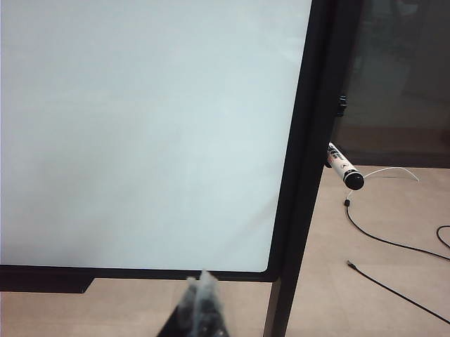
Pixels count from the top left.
Q1. How far do I need to slide sideways to line up with the pen @ column 342, row 168?
A1. Right 10.3 centimetres.

Q2. What is the forward (approach-axis) distance from the jaw tips to the whiteboard @ column 148, row 134?
A2. Roughly 21.4 centimetres.

Q3. Relative to the gripper, how far over to the left or right is the whiteboard @ column 148, row 134?
A3. Left 7.3 centimetres.

Q4. Still short of the pen @ column 342, row 168 after the jaws advance 30 centimetres straight ahead?
A4. No.

